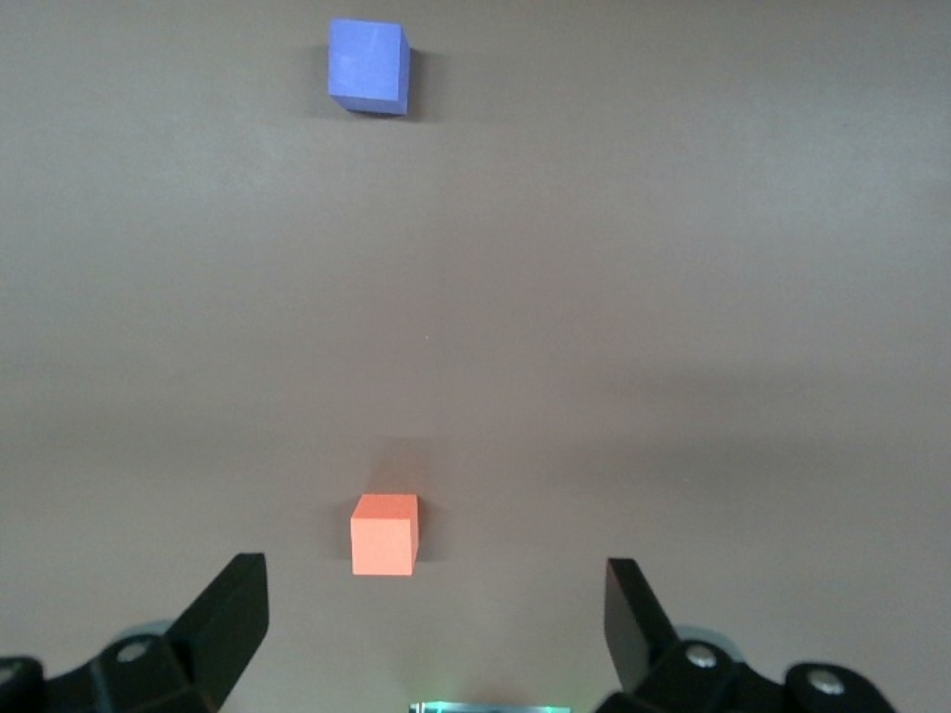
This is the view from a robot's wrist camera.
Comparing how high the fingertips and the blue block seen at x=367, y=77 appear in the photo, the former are lower.
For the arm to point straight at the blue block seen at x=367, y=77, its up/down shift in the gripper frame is 259mm up.
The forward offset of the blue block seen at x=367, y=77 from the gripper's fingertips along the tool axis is 355mm.
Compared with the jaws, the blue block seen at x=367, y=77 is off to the left.
